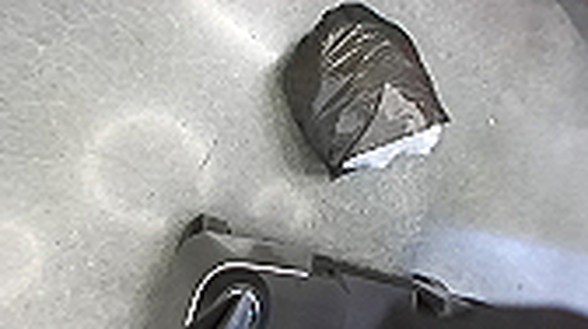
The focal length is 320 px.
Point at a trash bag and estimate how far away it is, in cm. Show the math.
Location: (362, 92)
Edges: (298, 122), (417, 62)
Apparent size = √((417 − 298)² + (122 − 62)²) = 133 px
Real size ≈ 26.4 cm
Depth = focal length × real size / apparent size = 320 × 26.4 / 133 = 63.5 cm
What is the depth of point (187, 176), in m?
0.67
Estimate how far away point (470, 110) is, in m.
1.02
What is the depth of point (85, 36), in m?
0.60
